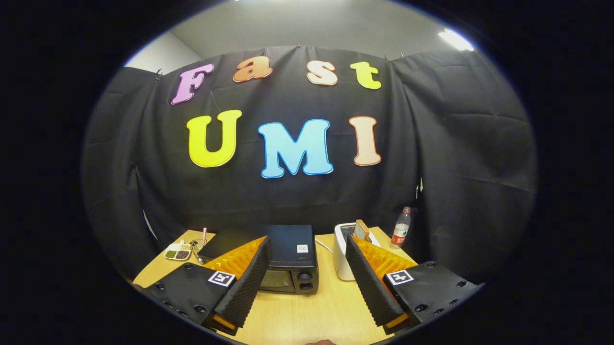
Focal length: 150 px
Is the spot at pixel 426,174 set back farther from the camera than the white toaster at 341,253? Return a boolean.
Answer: true
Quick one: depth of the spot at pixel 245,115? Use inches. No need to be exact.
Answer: 29 inches
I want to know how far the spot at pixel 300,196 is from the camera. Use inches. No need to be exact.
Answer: 33 inches
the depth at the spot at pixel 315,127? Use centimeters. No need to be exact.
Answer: 81 centimeters
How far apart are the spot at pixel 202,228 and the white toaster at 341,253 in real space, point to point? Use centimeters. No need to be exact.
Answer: 86 centimeters
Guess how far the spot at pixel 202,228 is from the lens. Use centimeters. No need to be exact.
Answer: 74 centimeters
